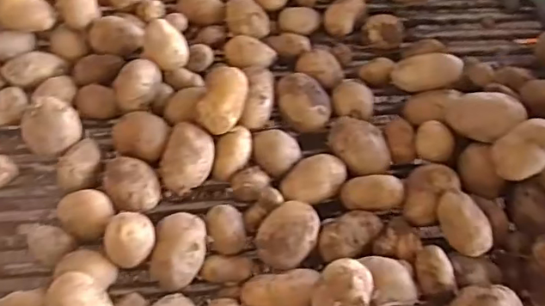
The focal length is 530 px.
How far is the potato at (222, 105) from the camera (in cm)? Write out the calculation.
Endpoints: (236, 67), (211, 134)
True size ≈ 9.1 cm
Size in pixels = sqrt((236 - 211)^2 + (134 - 67)^2) = 72 px
Distance = focal length * true size / size in pixels = 530 * 9.1 / 72 = 67.0 cm
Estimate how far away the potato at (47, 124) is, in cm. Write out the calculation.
Endpoints: (20, 127), (82, 127)
True size ≈ 7.9 cm
Size in pixels = 82 - 20 = 62 px
Distance = focal length * true size / size in pixels = 530 * 7.9 / 62 = 67.5 cm
